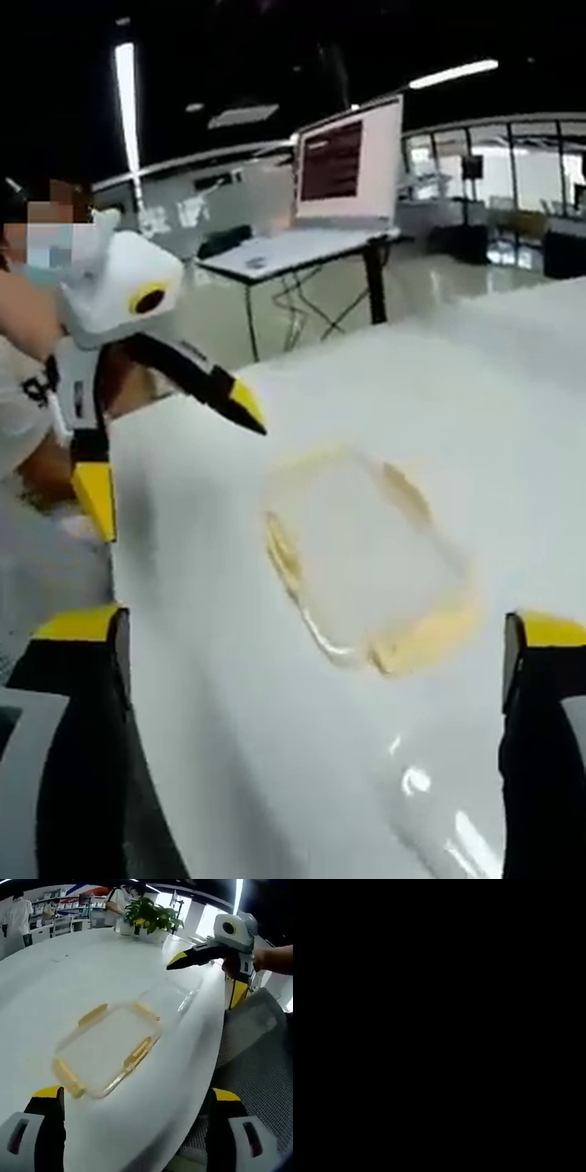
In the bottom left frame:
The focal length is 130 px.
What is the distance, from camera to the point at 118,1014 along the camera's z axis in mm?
248

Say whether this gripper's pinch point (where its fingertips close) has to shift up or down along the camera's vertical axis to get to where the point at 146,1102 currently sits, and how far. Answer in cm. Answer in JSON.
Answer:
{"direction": "down", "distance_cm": 5.0}

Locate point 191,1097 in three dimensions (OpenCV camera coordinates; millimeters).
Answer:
(73, 112, 172)

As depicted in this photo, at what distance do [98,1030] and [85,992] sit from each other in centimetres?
11.8

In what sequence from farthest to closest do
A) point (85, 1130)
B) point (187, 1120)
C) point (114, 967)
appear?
point (114, 967) → point (187, 1120) → point (85, 1130)

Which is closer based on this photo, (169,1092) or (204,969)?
(169,1092)

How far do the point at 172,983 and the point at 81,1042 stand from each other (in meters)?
0.317

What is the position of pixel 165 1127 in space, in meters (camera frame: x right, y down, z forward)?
(0.029, 0.138, 0.134)

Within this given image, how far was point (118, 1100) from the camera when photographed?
147 mm

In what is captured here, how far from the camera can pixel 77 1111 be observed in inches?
4.77

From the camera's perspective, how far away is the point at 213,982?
0.530 m

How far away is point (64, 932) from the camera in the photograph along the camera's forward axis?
200.5cm

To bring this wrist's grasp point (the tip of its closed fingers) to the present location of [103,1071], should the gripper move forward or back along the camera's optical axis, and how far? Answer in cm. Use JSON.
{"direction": "forward", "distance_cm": 4.6}

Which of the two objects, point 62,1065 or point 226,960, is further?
point 226,960

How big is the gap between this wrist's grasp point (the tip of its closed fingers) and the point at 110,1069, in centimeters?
6.7

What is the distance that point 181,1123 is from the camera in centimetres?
14.1

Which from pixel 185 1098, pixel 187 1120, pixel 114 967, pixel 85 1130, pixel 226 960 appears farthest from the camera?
pixel 114 967

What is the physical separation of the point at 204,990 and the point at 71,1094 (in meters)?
0.490

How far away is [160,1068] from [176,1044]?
0.060 m

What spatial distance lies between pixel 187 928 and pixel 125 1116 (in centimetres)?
559.1

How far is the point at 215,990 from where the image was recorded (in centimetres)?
47.1

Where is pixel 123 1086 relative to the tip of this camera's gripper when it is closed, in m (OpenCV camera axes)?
(-0.021, 0.029, 0.040)

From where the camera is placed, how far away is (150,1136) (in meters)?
0.122

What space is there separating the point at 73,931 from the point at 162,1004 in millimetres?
3497

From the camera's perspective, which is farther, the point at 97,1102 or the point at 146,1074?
the point at 146,1074

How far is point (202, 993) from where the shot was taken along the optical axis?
0.406 meters

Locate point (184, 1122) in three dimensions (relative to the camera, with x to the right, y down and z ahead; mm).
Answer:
(57, 139, 143)
